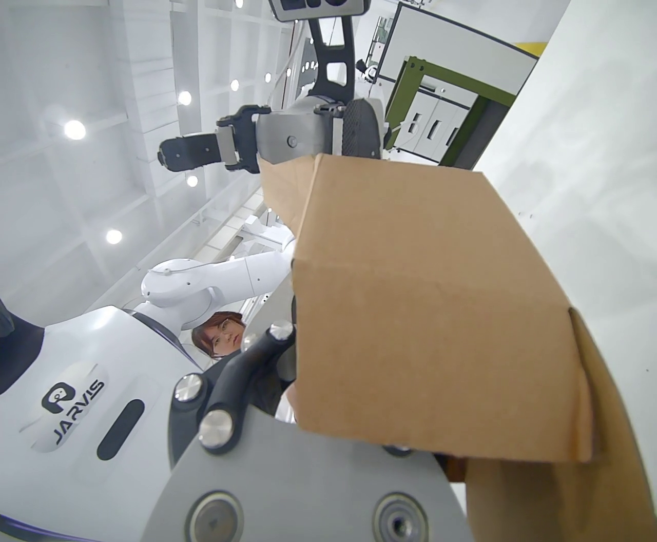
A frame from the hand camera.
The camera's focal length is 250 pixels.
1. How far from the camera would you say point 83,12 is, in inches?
approx. 104.2 inches
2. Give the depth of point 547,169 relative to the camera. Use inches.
approx. 10.6 inches
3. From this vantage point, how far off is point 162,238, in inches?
approx. 182.3 inches
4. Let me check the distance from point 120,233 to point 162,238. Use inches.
approx. 28.5 inches
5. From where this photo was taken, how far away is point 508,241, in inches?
approx. 3.0 inches
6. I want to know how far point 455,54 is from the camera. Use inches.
approx. 42.1 inches
